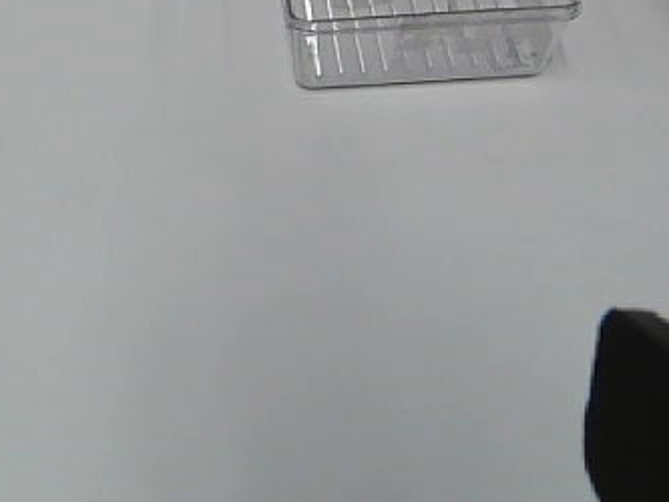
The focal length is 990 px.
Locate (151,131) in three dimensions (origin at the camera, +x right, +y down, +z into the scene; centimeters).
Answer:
(-8.5, -5.5, 45.4)

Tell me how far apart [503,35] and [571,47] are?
53 mm

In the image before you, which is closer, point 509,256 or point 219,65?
point 509,256

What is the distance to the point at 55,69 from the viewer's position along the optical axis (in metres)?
0.47

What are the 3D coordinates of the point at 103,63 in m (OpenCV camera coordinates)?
(-0.114, -0.092, 0.476)

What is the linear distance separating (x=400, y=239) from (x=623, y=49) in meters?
0.17

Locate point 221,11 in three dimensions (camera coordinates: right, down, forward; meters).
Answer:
(-0.058, -0.124, 0.502)

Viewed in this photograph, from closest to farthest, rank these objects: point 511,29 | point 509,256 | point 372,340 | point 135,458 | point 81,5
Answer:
1. point 135,458
2. point 372,340
3. point 509,256
4. point 511,29
5. point 81,5

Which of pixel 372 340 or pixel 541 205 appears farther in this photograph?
pixel 541 205

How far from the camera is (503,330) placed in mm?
410

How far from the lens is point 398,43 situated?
46.5cm

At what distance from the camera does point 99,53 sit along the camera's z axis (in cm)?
47.9

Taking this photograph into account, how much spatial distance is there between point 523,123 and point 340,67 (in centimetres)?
8.9

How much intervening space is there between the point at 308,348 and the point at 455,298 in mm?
65

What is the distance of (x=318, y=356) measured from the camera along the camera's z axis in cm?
39.7

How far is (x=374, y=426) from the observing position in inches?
15.07

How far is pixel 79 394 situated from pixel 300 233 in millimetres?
114

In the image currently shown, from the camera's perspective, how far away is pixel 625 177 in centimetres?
45.8

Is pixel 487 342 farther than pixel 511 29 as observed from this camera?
No

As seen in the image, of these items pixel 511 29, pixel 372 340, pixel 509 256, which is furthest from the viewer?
pixel 511 29

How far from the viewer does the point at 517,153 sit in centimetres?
46.2

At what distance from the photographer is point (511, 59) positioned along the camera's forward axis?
1.584 ft
